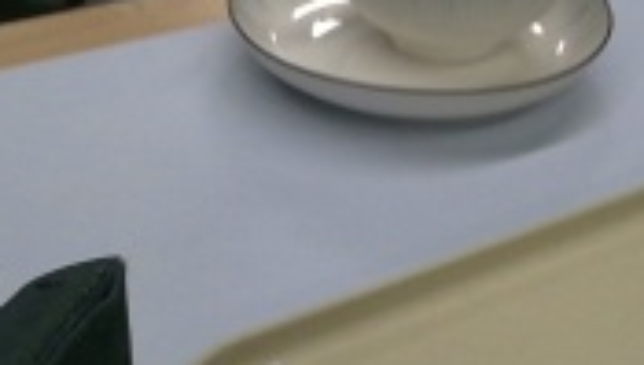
> What's the depth to pixel [524, 160]? A rough figure will do.
~33 cm
> distance camera pixel [638, 282]
A rough figure will do.
~27 cm
> how far away is pixel [237, 130] from the camera in this shot
A rough figure will do.
~35 cm
> What's the depth of pixel [12, 105] in this frame? A rough figure will do.
~37 cm
> Tell me the distance between pixel [12, 105] and pixel [542, 9]. A rough figure will do.
~24 cm
> Check whether the distance from the camera to pixel [432, 193] is below 60 cm.
yes
